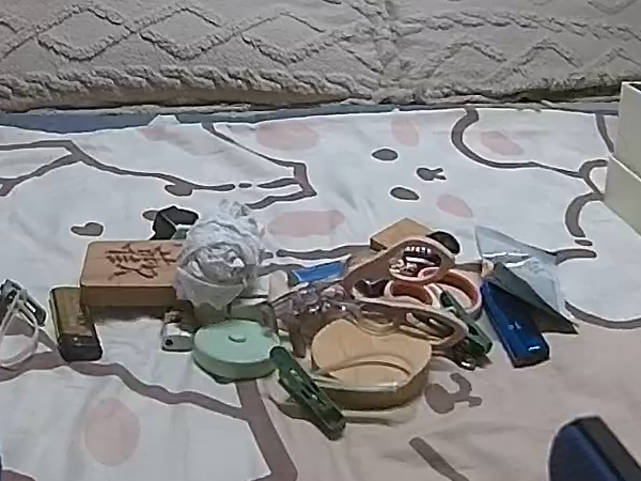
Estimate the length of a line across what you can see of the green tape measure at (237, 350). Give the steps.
True size ≈ 4.5 cm
Endpoints: (191, 350), (271, 350)
Apparent size = 271 − 191 = 80 px
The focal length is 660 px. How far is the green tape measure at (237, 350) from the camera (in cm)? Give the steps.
Depth = focal length × true size / apparent size = 660 × 4.5 / 80 = 37.1 cm
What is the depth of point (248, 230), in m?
0.418
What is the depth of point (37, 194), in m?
0.557
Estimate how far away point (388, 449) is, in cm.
30.3
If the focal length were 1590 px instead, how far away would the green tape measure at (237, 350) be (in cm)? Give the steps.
Depth = focal length × true size / apparent size = 1590 × 4.5 / 80 = 89.4 cm
